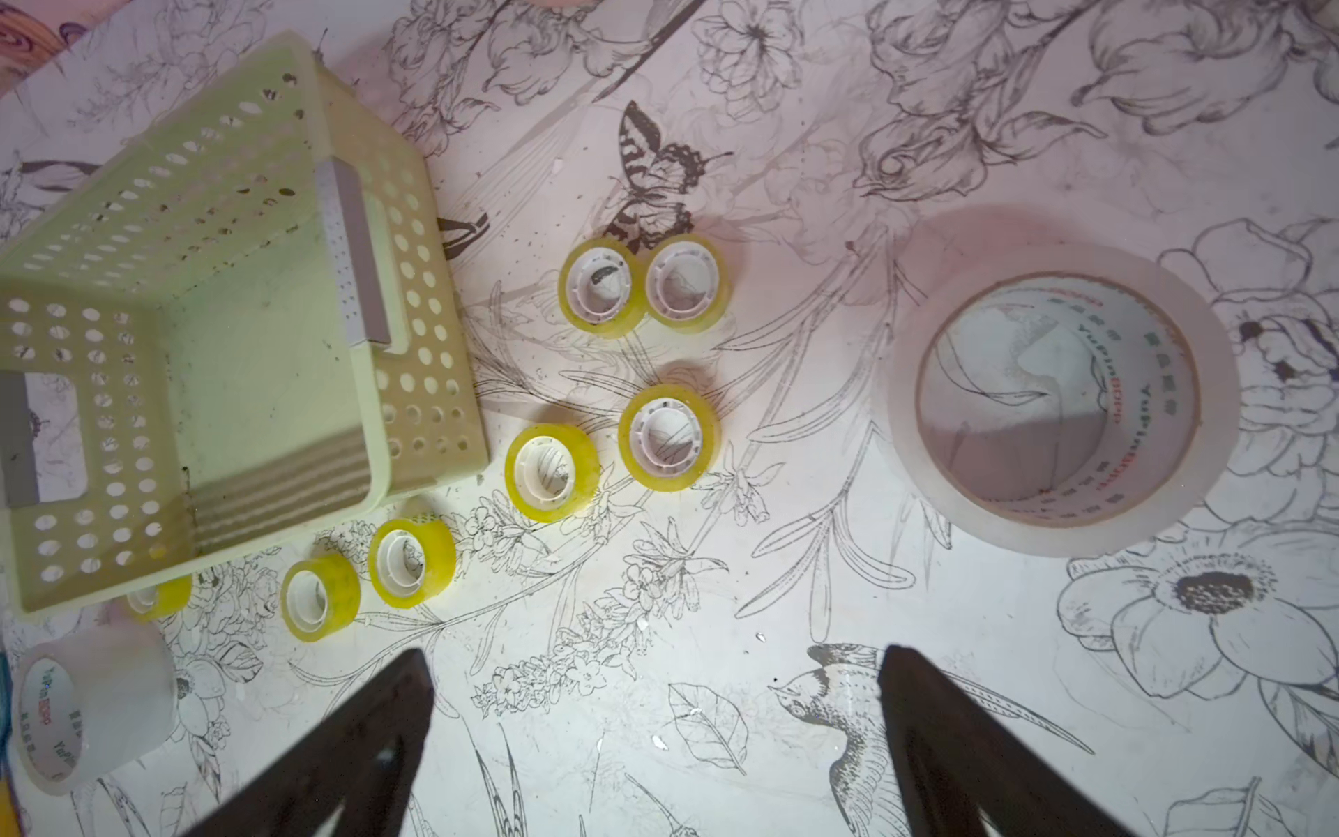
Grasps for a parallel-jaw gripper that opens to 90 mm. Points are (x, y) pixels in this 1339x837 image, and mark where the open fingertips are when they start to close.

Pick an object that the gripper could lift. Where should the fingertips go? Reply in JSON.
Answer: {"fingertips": [[665, 368], [682, 512]]}

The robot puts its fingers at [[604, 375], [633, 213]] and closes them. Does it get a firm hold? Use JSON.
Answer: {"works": true}

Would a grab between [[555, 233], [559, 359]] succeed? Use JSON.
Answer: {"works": false, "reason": "slips"}

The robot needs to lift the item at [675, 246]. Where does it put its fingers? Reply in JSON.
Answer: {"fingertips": [[642, 356], [651, 229]]}

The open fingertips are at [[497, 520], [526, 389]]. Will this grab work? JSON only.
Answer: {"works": false, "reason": "slips"}

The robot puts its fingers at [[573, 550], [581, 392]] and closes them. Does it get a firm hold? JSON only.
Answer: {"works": true}

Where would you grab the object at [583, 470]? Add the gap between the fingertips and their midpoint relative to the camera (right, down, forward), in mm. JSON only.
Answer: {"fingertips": [[540, 536], [567, 399]], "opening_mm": 72, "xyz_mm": [-56, 29, 258]}

